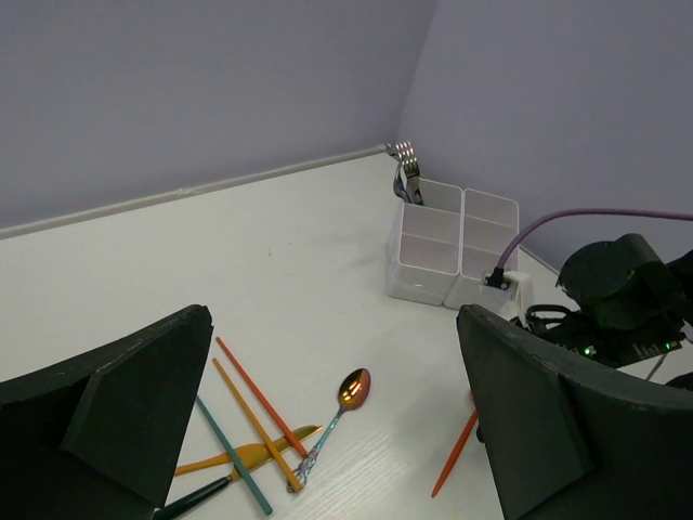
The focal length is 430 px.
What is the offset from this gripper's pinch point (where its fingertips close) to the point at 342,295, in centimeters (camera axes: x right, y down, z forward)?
(-0.5, 2.8, 49.6)

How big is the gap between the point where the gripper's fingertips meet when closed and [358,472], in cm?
36.7

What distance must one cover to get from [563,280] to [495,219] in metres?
0.36

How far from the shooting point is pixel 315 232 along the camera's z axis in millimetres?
744

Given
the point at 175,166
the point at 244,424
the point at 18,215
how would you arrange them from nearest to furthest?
the point at 244,424, the point at 18,215, the point at 175,166

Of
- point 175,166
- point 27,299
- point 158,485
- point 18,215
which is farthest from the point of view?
point 175,166

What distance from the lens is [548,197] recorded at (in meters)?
0.83

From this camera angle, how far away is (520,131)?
834 mm

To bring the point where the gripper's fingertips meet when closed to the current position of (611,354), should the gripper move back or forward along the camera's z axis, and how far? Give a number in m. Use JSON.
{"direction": "forward", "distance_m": 0.223}

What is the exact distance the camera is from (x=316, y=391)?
20.23 inches

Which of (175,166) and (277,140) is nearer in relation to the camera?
(175,166)

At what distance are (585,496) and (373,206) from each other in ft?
2.59

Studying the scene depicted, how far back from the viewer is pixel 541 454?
8.5 centimetres

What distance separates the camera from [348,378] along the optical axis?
1.703 ft

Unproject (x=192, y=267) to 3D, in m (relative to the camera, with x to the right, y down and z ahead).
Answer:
(-0.231, 0.001, 0.621)

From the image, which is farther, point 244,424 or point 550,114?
point 550,114

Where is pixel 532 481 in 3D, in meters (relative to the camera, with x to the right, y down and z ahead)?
(0.039, 0.046, 0.089)

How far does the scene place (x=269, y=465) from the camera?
1.437 ft

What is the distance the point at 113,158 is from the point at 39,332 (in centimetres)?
29.7

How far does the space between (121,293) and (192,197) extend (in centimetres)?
24.2

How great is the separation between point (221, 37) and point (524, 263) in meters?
0.66

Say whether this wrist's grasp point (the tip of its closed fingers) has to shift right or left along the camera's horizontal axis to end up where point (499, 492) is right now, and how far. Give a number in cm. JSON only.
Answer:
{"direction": "right", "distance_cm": 4.5}

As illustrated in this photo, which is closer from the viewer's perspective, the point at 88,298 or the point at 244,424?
the point at 244,424

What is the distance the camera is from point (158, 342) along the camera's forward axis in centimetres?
11.2

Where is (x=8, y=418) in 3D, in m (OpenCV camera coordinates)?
(-0.053, 0.023, 0.065)

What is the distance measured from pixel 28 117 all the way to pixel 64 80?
0.07 m

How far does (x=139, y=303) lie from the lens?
55.3 cm
